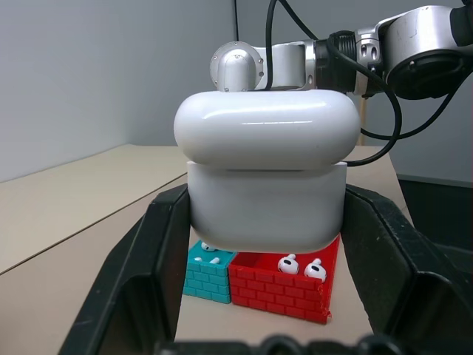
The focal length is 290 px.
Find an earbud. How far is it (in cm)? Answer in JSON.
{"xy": [288, 265], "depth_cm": 24.4}
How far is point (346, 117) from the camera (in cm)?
7.5
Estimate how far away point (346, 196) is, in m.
0.091
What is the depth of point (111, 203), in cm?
45.2
